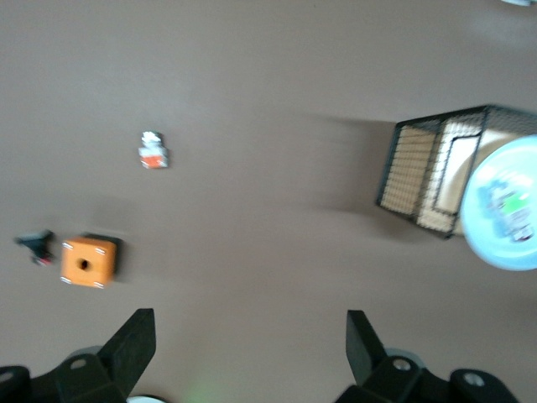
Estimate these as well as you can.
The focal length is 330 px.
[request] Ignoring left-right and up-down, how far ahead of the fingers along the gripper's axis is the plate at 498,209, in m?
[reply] That'd be 0.278 metres.
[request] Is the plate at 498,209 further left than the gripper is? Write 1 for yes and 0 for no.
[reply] 0
